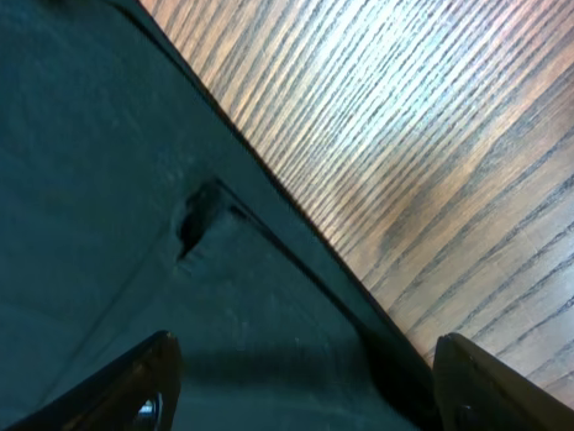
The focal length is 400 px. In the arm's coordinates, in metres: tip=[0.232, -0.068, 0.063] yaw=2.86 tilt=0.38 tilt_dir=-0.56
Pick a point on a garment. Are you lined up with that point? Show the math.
Garment: pixel (114, 227)
Spot straight below the gripper: (373, 240)
Error right in the picture ≈ -0.140 m
Error up in the picture ≈ -0.017 m (measured in the arm's xy plane; from this camera angle, the point appears above the landing spot)
Picture right, in the arm's axes = (cos(yaw), sin(yaw)) = (cos(2.86), sin(2.86)) = (-0.961, 0.278)
Picture up, in the arm's axes = (-sin(yaw), cos(yaw)) = (-0.278, -0.961)
Move = error right × picture right + error up × picture up = -0.140 × (-0.961, 0.278) + (-0.017) × (-0.278, -0.961) = (0.139, -0.023) m
New position = tip + move = (0.232, -0.068) + (0.139, -0.023) = (0.371, -0.091) m
Length of the move = √(0.139² + (-0.023)²) = 0.141 m
Lined up (within 0.02 m)? 0.141 ≥ 0.02, so no
